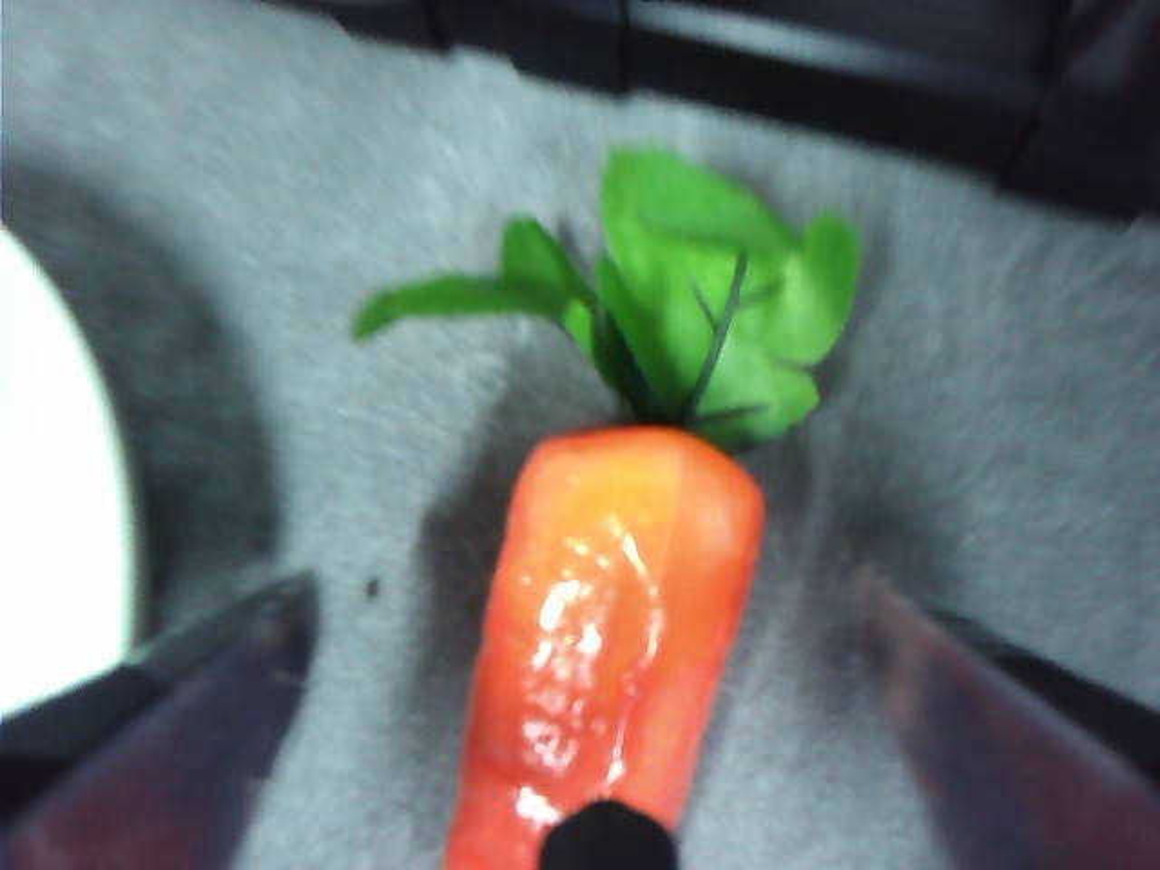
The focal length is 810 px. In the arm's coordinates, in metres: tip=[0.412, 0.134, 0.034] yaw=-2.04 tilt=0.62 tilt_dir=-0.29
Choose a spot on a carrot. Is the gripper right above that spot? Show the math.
Carrot: at (608, 635)
Spot straight below the gripper: (593, 590)
Gap right in the picture ≈ 0.005 m
Gap up in the picture ≈ -0.008 m
Picture right, in the arm's axes = (cos(yaw), sin(yaw)) = (cos(-2.04), sin(-2.04)) = (-0.452, -0.892)
Picture up, in the arm's axes = (-sin(yaw), cos(yaw)) = (0.892, -0.452)
Move = gap right × picture right + gap up × picture up = 0.005 × (-0.452, -0.892) + (-0.008) × (0.892, -0.452) = (-0.009, -0.001) m
Target = tip + move = (0.412, 0.134) + (-0.009, -0.001) = (0.403, 0.133) m
Distance to move = √((-0.009)² + (-0.001)²) = 0.009 m
Lined up (within 0.02 m)? 0.009 < 0.02, so yes
